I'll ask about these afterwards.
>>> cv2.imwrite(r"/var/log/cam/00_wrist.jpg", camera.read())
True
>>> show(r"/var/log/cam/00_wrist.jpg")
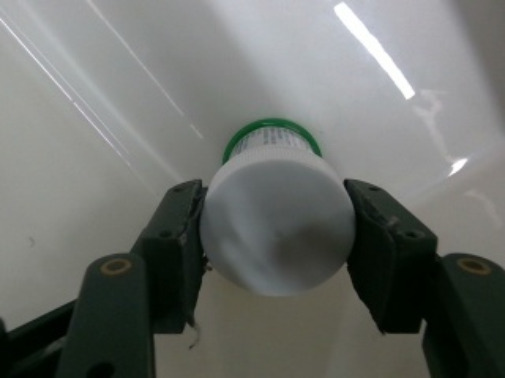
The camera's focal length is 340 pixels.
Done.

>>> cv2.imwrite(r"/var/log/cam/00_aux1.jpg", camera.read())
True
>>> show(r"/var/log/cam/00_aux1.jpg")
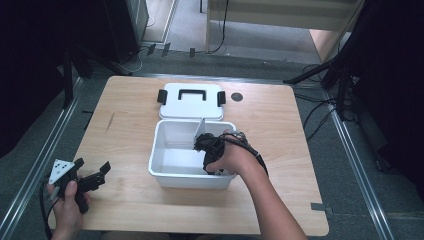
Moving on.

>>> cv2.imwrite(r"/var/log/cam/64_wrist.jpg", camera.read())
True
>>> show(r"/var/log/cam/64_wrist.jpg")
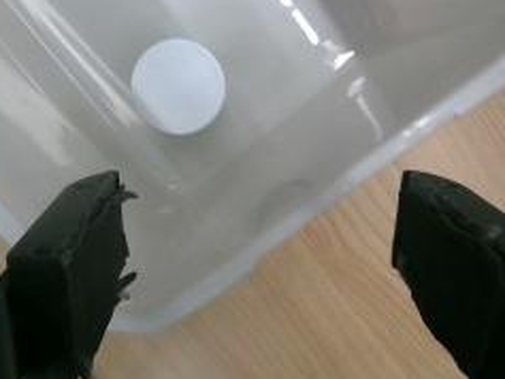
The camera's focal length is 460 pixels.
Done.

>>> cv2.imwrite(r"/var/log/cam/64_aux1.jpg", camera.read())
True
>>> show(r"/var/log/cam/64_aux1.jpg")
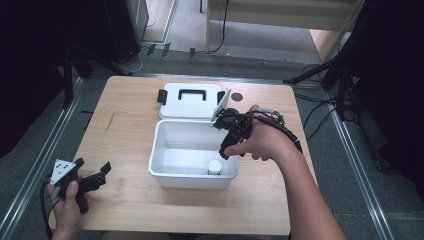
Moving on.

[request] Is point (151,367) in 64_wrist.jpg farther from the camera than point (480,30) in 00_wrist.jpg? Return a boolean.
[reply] True
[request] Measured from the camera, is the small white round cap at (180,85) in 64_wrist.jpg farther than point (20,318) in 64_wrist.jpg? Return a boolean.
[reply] True
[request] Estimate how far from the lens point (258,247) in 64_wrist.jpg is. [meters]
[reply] 0.138 metres.
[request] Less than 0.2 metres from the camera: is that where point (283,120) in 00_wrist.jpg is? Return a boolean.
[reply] True
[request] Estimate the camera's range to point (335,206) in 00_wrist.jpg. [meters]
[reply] 0.075 metres.
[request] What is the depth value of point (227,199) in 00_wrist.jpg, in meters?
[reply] 0.074 metres.
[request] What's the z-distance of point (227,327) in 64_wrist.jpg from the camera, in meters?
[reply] 0.286 metres.
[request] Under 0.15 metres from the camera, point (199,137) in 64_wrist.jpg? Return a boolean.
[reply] False
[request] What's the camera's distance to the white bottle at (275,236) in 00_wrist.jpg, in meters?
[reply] 0.076 metres.
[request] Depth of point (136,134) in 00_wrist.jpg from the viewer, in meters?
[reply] 0.135 metres.
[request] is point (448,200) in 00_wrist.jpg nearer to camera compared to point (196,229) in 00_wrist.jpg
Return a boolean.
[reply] False
